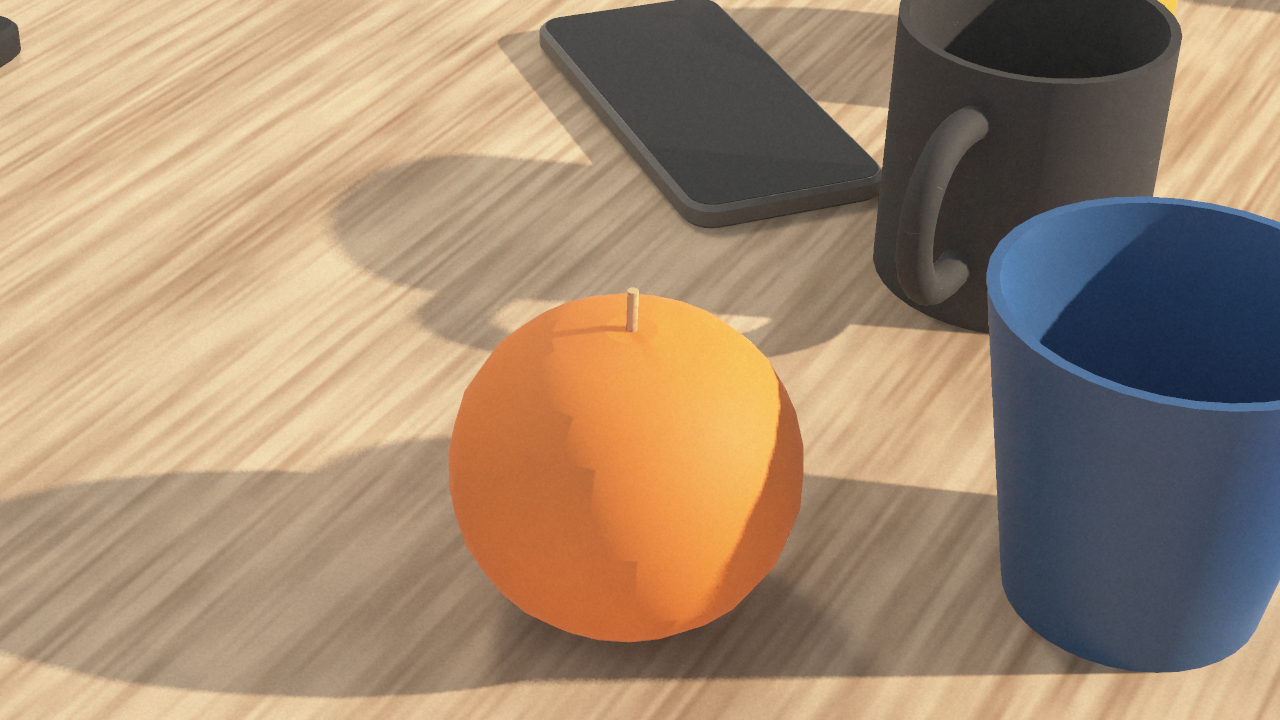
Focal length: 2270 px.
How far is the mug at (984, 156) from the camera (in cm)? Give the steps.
Actual size: about 7.6 cm
Opposite edges: (884, 146), (1156, 175)
Size in pixels = sqrt((1156 - 884)^2 + (175 - 146)^2) = 274 px
Depth = focal length * actual size / size in pixels = 2270 * 7.6 / 274 = 63.0 cm
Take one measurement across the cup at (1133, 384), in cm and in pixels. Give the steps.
Actual size: about 11.2 cm
Opposite edges: (1133, 197), (1133, 670)
Size in pixels = 670 - 197 = 473 px
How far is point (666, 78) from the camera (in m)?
0.754
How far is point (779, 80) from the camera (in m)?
0.756
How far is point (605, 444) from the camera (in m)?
0.485
